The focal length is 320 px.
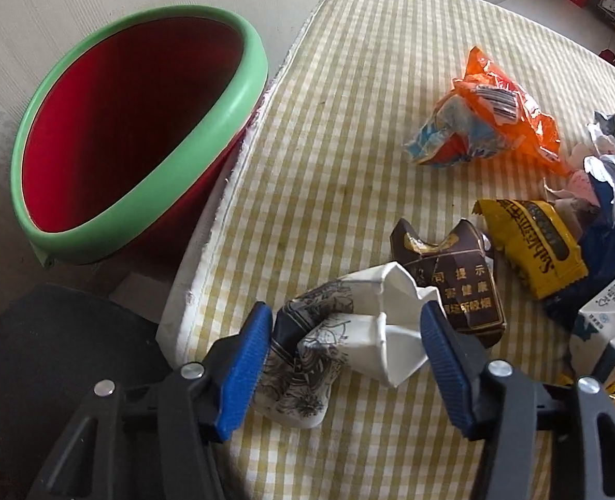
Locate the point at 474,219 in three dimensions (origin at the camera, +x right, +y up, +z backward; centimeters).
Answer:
(9.9, 1.7, -17.1)

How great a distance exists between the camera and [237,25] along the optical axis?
0.652 feet

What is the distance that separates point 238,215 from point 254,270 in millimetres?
34

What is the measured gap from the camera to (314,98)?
0.21 metres

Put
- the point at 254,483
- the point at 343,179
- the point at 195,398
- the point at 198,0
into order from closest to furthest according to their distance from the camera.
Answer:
the point at 195,398 → the point at 254,483 → the point at 343,179 → the point at 198,0

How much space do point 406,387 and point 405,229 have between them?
0.08 meters

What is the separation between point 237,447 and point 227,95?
0.18 metres

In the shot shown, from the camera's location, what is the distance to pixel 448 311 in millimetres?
128

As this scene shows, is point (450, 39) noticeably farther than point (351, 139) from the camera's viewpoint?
Yes

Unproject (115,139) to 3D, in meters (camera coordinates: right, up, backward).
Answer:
(-0.239, 0.127, -0.321)

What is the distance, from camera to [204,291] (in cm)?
16.2

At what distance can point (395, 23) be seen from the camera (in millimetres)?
233

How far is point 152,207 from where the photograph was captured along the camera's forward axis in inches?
6.09

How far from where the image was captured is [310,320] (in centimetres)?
12.1

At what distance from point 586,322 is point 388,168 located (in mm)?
145

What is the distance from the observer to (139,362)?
13.8 cm

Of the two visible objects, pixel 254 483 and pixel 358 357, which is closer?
pixel 358 357

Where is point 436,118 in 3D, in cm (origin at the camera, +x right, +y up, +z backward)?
(7.1, 7.3, -15.7)

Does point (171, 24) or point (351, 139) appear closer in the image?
point (351, 139)

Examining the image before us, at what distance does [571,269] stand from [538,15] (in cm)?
173.1

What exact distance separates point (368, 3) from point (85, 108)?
318mm

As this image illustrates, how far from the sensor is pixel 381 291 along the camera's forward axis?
0.11 meters

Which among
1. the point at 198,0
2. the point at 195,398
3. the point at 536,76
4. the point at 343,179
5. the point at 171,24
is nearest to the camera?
the point at 195,398
